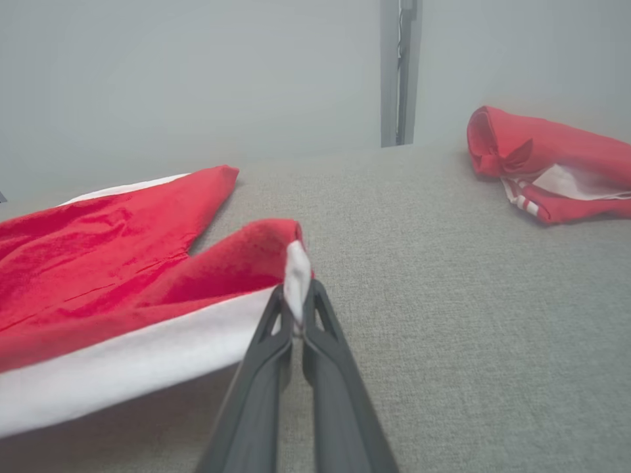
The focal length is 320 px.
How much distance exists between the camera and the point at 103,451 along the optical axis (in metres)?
0.15

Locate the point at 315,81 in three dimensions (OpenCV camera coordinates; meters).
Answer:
(-0.001, -0.295, 0.644)

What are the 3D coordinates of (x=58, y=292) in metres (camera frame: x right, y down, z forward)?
(-0.194, 0.042, 0.227)

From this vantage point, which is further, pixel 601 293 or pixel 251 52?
pixel 251 52

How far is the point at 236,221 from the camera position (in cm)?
30.6

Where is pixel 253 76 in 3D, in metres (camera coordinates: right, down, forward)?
(-0.119, -0.304, 0.635)

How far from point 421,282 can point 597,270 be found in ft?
0.36

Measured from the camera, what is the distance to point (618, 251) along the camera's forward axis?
0.23m

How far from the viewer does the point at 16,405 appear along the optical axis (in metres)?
0.10

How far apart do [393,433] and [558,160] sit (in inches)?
9.26

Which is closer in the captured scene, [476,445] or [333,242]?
[476,445]

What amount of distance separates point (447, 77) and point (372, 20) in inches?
6.98

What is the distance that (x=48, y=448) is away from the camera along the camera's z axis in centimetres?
15.1

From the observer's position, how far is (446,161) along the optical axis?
367 mm

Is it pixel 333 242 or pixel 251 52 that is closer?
pixel 333 242

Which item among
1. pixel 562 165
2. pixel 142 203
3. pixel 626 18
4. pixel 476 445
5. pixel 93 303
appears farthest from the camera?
pixel 626 18

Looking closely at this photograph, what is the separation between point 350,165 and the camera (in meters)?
0.39

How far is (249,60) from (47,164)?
532 millimetres

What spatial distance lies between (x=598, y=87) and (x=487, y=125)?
0.51 metres

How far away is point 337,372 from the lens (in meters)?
0.07

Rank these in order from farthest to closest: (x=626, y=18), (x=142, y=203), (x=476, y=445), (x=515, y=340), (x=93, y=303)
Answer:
(x=626, y=18) > (x=142, y=203) > (x=93, y=303) > (x=515, y=340) > (x=476, y=445)

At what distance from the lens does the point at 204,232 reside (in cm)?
29.2

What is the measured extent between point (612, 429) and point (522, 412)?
0.04 m
